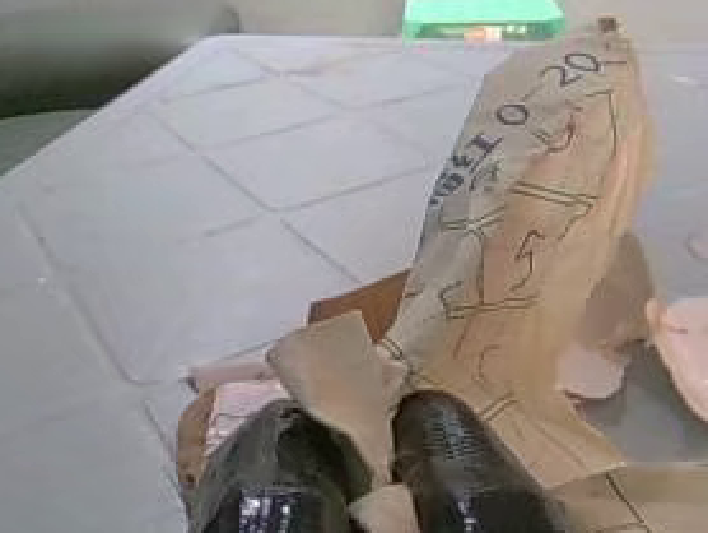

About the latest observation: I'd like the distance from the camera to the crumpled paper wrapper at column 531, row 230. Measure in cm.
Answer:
11.9
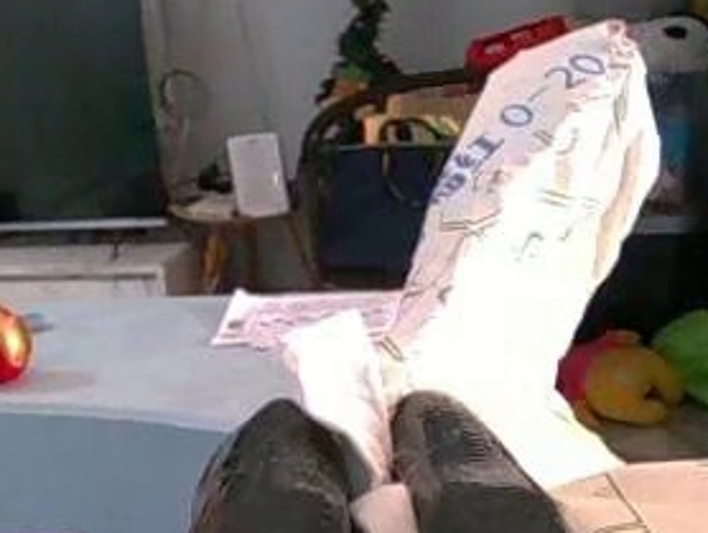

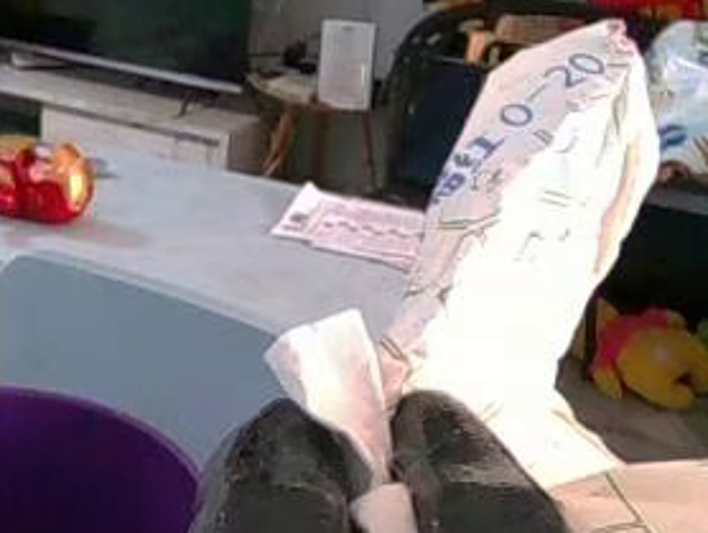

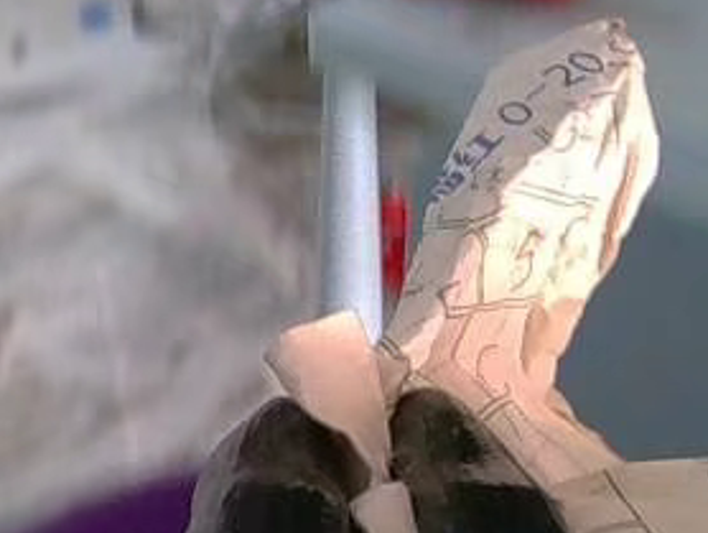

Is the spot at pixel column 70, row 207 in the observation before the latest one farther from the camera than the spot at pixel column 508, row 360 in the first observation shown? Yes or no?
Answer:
Yes.
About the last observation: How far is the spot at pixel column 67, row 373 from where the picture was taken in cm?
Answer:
121.3
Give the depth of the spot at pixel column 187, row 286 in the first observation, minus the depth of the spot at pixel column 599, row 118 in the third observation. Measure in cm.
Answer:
29.6
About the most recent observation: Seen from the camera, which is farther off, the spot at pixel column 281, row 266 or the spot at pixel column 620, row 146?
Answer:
spot at pixel column 281, row 266
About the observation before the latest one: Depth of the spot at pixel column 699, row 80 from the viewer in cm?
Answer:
155.3
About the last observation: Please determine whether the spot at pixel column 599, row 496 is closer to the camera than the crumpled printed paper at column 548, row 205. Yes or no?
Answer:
Yes.
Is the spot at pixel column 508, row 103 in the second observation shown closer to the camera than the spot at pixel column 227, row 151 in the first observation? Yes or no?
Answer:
Yes.
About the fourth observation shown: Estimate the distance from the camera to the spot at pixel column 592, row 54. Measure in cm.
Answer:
13.7
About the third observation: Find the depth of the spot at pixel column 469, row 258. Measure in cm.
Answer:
11.2
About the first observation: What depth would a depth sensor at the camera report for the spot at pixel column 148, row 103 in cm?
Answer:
73.7
